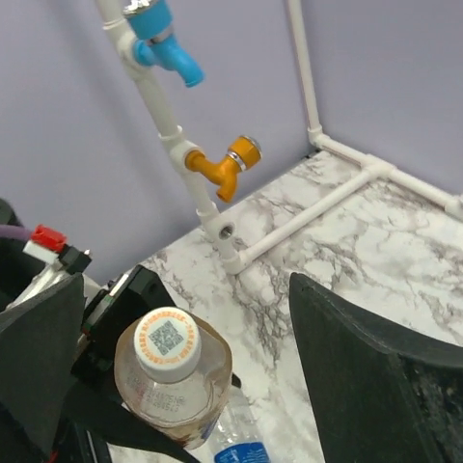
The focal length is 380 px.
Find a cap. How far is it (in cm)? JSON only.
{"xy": [168, 337], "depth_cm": 16.3}
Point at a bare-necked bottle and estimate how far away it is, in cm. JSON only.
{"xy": [174, 367], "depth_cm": 15.8}
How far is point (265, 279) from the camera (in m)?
0.700
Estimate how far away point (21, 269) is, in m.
0.267
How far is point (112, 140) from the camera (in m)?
0.696
